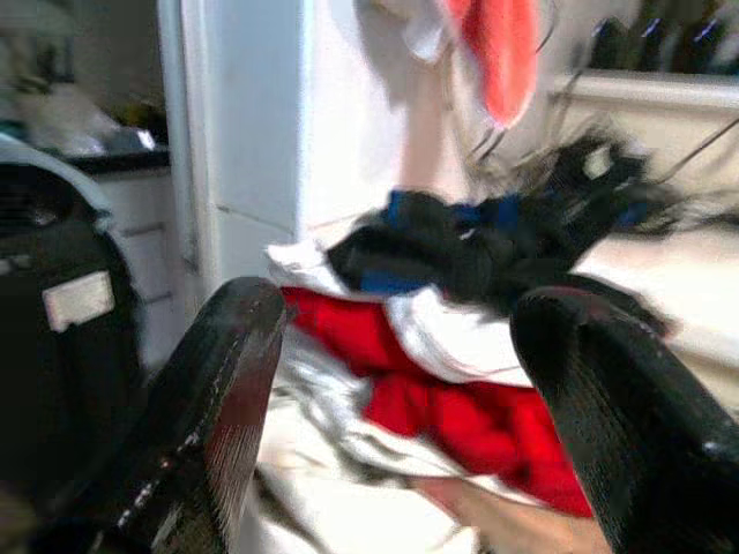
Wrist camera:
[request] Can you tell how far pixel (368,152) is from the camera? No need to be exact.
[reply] around 59 cm
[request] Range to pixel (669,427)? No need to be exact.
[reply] around 6 cm
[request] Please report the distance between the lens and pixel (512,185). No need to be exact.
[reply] around 91 cm
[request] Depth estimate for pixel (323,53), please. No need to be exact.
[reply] around 48 cm
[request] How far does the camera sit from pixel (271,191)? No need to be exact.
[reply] around 56 cm
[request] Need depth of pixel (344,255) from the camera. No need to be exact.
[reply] around 33 cm
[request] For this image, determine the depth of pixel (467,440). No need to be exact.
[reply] around 28 cm
